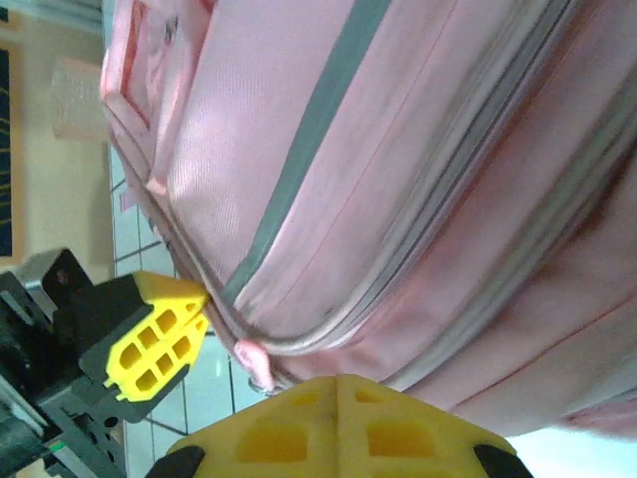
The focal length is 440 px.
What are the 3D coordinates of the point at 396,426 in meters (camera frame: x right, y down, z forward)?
(0.013, 0.030, 0.070)

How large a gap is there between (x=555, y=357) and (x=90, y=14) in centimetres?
83.8

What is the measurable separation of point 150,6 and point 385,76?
0.717ft

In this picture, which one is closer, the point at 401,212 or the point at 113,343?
the point at 401,212

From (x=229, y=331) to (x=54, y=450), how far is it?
0.295ft

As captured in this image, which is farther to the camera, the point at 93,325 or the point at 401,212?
the point at 93,325

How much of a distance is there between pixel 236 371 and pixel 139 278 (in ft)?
0.530

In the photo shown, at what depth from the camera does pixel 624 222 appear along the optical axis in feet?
0.381

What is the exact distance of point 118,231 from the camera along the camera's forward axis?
59.5 centimetres

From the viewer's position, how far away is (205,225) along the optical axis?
0.224 meters

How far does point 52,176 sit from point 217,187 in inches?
22.32

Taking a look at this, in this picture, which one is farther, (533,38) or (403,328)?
(403,328)

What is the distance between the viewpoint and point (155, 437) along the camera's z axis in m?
0.498

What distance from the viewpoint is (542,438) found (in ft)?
0.566

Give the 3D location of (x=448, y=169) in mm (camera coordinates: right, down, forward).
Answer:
(38, -20, 129)

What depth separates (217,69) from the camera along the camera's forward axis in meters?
0.202

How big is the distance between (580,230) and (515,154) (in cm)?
2.9

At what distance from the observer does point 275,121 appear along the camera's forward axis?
18.4 cm

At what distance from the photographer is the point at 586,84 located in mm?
112

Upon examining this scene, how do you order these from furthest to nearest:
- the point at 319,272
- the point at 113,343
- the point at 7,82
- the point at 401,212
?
the point at 7,82
the point at 113,343
the point at 319,272
the point at 401,212

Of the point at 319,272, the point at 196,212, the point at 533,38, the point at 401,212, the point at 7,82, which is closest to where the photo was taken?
the point at 533,38

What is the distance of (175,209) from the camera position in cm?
24.0

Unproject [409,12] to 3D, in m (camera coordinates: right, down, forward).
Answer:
(0.026, -0.064, 0.122)
